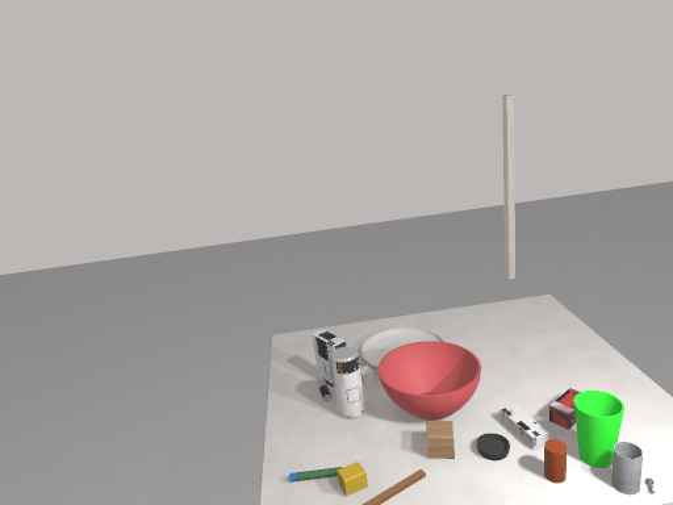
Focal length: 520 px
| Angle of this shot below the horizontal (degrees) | 19 |
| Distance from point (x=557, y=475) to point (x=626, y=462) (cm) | 10.0 |
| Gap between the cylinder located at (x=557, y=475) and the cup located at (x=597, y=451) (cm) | 3.7 |
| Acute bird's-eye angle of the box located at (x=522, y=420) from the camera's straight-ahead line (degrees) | 18 |
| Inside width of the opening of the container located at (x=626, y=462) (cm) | 3.6 |
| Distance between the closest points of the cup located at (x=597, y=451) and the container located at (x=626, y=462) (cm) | 1.4 |
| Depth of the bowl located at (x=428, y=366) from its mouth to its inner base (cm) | 8.7 |
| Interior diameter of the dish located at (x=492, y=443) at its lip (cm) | 5.2 |
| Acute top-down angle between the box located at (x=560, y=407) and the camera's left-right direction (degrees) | 39 |
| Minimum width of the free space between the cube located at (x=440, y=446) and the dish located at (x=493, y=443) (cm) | 3.8 |
